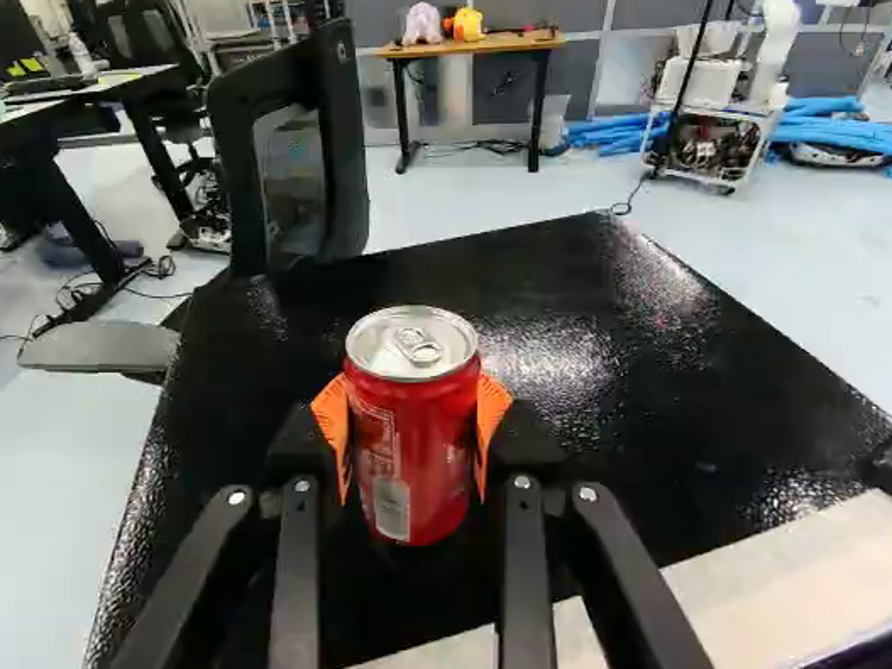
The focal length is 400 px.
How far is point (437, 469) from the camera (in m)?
0.174
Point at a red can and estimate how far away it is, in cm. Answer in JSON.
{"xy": [413, 364], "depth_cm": 15.7}
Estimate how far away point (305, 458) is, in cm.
13.5
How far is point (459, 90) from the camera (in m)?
2.827
